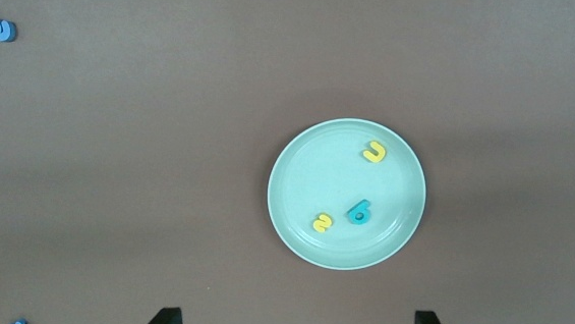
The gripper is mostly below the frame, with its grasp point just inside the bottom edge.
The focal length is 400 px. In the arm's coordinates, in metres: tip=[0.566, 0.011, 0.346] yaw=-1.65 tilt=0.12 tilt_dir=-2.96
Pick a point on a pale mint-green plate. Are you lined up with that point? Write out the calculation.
Pale mint-green plate: at (322, 174)
Going straight down, the gripper lands at: (308, 160)
Error right in the image ~ 0.018 m
Error up in the image ~ -0.020 m
Image right, in the arm's axes = (cos(yaw), sin(yaw)) = (cos(-1.65), sin(-1.65)) = (-0.079, -0.997)
Image up, in the arm's axes = (-sin(yaw), cos(yaw)) = (0.997, -0.079)
Move = error right * image right + error up * image up = 0.018 * (-0.079, -0.997) + (-0.020) * (0.997, -0.079) = (-0.021, -0.016) m
New position = tip + move = (0.566, 0.011) + (-0.021, -0.016) = (0.545, -0.005) m
Length of the move = sqrt((-0.021)**2 + (-0.016)**2) = 0.026 m
Lined up (within 0.02 m)? 0.026 >= 0.02, so no
